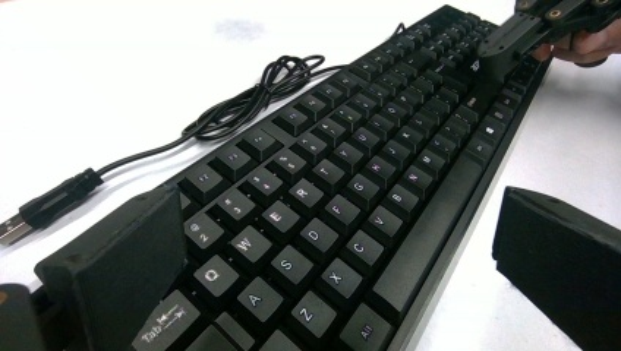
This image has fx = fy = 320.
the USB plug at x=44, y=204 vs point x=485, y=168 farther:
point x=485, y=168
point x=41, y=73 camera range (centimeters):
22.0
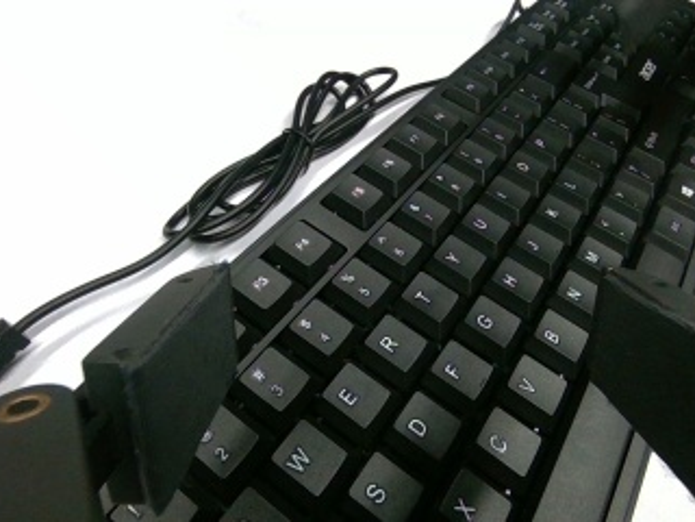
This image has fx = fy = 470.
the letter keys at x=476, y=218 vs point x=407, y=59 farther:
point x=407, y=59
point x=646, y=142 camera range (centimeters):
20.0
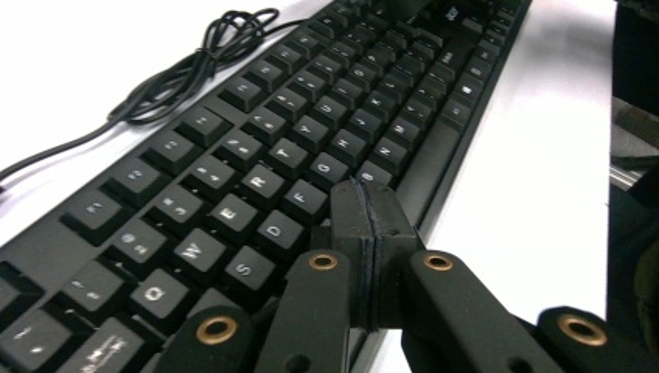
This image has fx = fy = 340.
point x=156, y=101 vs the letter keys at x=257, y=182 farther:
point x=156, y=101
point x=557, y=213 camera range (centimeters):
18.9
